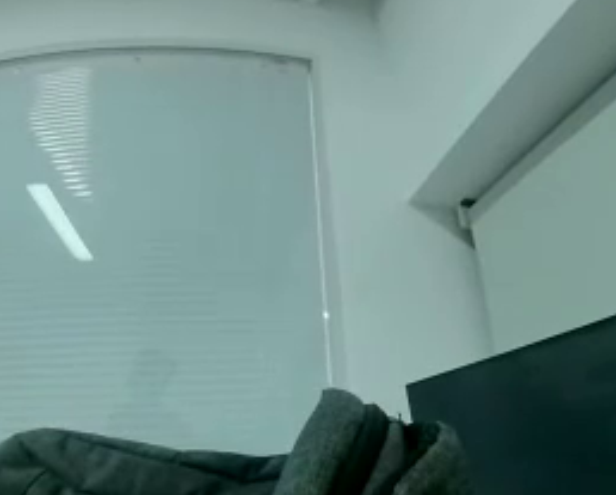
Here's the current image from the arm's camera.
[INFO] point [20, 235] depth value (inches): 30.0
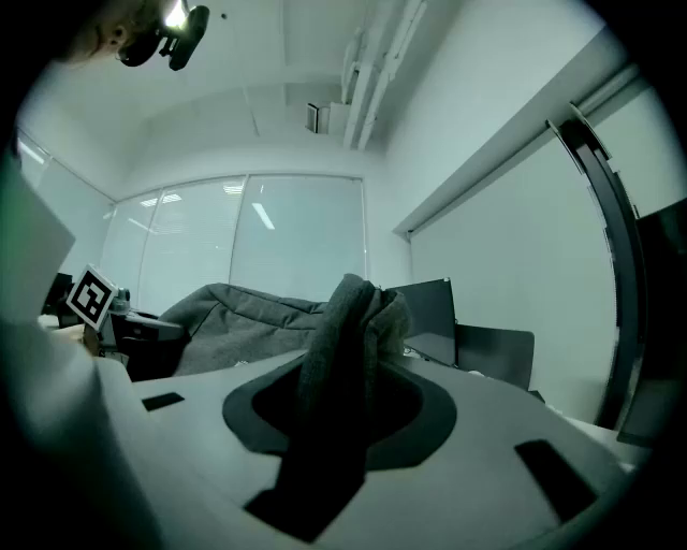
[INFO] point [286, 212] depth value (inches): 50.0
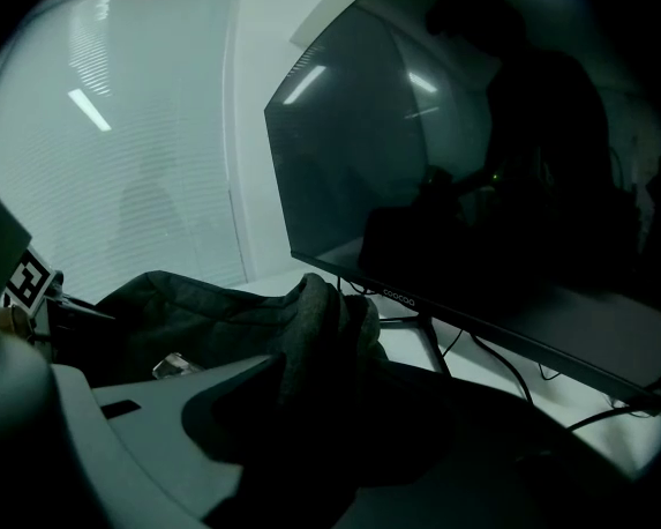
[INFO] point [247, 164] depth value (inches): 18.8
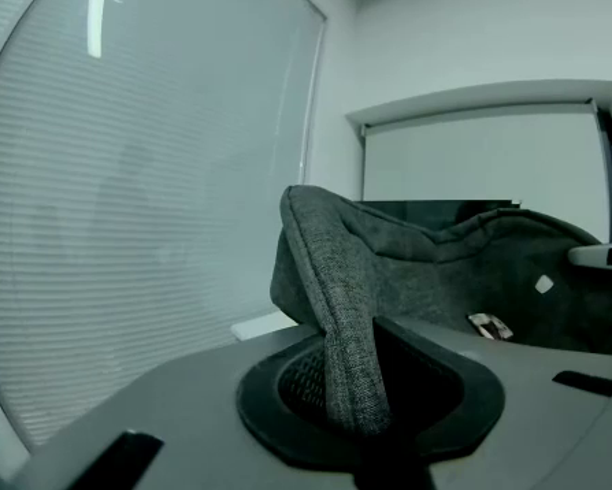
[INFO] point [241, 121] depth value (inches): 25.6
